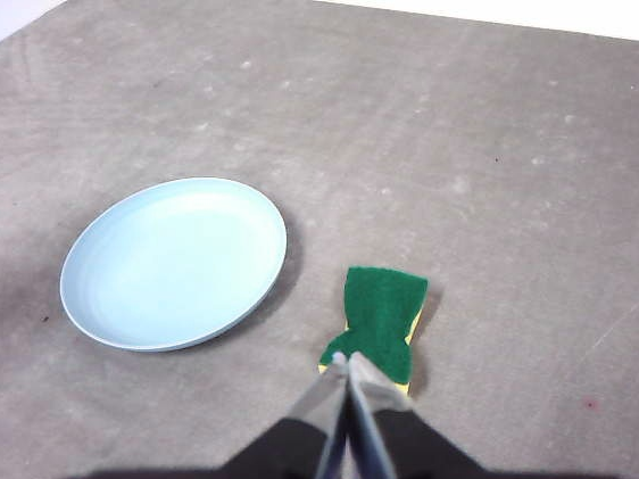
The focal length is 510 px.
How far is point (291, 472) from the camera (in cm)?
6.4
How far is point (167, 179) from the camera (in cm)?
57.0
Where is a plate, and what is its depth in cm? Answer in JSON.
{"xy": [175, 261], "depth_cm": 48.4}
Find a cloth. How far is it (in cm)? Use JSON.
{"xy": [382, 323], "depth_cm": 38.9}
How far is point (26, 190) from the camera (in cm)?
57.7
